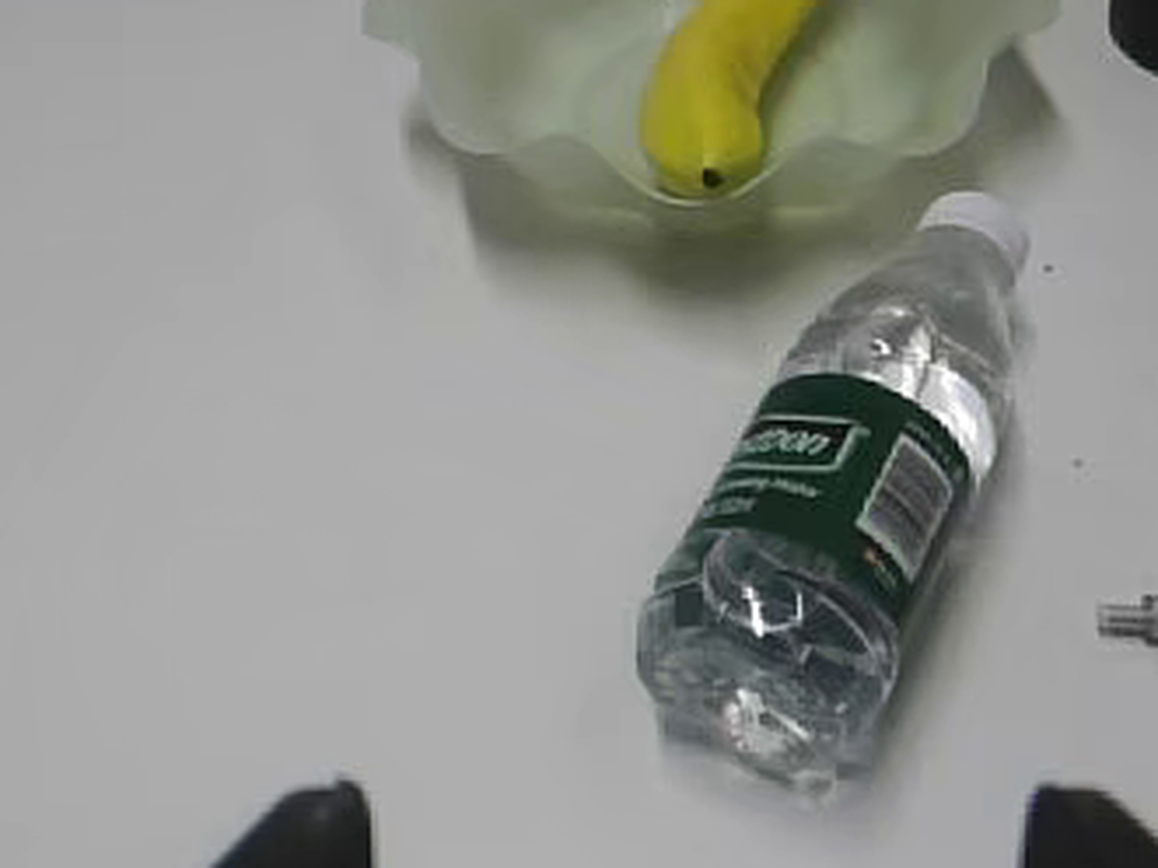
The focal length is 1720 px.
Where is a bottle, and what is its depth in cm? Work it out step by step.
Location: (806, 554)
Opposite edges: (746, 430), (958, 522)
Size in the image = √((958 - 746)² + (522 - 430)²) = 231 px
Real size ≈ 5.4 cm
Distance = focal length × real size / size in the image = 1720 × 5.4 / 231 = 40.2 cm
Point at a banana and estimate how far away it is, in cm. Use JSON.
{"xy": [697, 110], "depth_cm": 48.5}
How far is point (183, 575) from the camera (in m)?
0.46
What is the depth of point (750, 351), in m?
0.50
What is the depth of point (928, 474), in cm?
40.0
